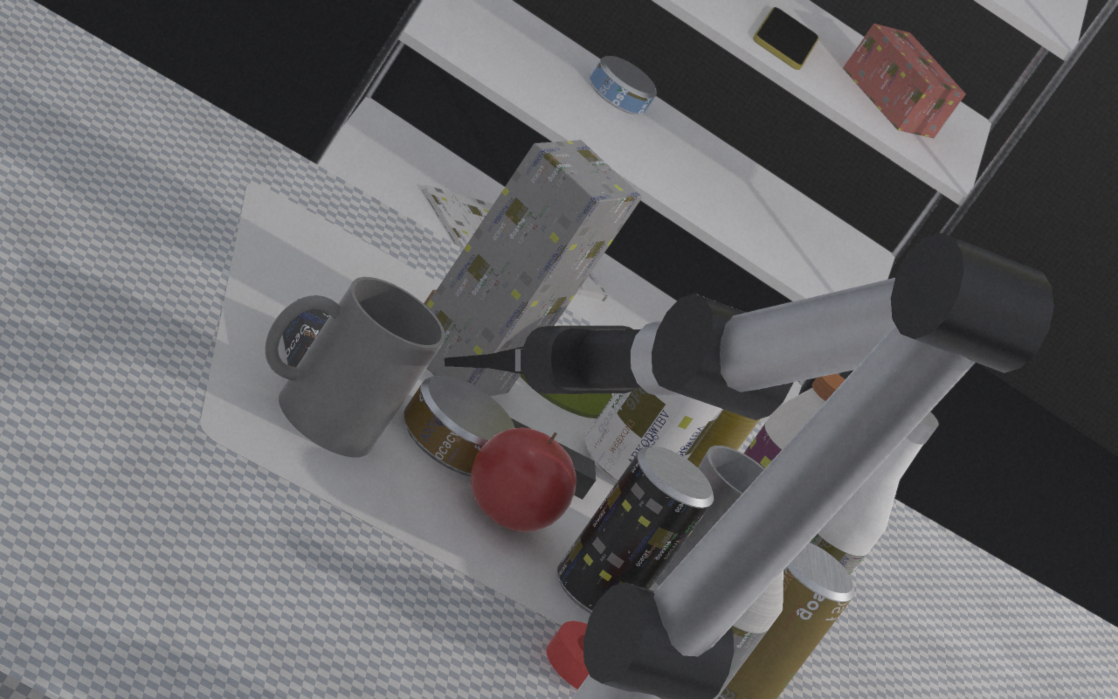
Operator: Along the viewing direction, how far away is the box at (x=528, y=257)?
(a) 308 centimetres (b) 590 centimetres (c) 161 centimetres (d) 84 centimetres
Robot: a
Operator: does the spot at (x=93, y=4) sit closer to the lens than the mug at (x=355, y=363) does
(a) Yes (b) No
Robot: b
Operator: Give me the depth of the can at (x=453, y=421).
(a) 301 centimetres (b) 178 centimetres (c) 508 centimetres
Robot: a
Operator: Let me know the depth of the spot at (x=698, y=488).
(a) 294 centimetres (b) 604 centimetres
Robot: a
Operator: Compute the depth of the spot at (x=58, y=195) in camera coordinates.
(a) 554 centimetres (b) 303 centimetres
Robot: b
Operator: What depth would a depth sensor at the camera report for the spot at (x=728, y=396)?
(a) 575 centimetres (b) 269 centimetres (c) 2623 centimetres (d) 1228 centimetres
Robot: b
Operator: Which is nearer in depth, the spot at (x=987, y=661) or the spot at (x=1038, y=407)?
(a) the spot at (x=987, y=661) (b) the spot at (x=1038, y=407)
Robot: a
